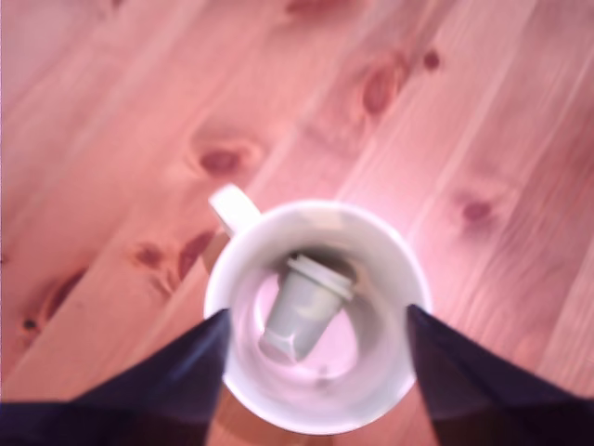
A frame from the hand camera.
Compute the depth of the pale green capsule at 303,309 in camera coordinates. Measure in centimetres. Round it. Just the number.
19
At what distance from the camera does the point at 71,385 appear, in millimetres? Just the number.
214
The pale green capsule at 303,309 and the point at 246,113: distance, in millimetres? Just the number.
130
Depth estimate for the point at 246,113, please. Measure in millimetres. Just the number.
257
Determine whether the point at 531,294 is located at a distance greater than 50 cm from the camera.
no
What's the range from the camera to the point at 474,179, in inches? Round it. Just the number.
10
